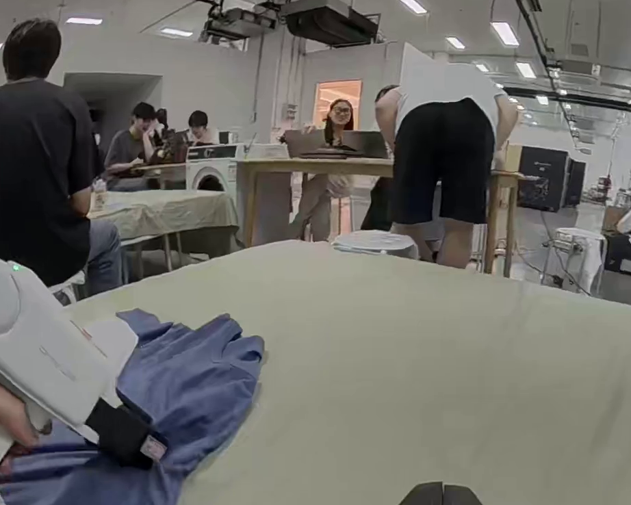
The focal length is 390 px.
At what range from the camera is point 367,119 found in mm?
7169

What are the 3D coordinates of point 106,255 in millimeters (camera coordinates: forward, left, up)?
(1496, 862, 18)

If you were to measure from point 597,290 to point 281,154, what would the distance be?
2.499 meters

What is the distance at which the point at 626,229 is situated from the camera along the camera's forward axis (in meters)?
2.710

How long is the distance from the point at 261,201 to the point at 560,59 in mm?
7777

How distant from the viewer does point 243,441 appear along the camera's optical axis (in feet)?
1.230

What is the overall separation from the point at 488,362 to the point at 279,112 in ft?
25.930

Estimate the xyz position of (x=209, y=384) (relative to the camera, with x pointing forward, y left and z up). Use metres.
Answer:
(0.453, 0.135, -0.151)

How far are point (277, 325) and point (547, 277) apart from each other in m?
2.552

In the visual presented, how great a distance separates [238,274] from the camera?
983mm

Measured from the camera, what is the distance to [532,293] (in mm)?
784

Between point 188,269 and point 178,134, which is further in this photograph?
point 178,134

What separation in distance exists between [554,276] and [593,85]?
676.8 cm

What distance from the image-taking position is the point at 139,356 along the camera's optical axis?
1.726ft

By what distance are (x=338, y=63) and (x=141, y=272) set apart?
657.2 centimetres

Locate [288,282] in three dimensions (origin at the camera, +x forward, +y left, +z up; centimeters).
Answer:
(89.7, 6.2, -6.7)

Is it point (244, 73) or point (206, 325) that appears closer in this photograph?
point (206, 325)

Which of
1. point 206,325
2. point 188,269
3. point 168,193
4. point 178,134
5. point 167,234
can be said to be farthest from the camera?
point 178,134

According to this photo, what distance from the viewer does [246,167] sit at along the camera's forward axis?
2518 mm

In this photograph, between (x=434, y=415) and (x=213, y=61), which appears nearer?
(x=434, y=415)

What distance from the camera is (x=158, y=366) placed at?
482 mm

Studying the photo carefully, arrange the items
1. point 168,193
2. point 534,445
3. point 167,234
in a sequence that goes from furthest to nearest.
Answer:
point 168,193 → point 167,234 → point 534,445

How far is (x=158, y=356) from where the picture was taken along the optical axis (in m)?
0.515
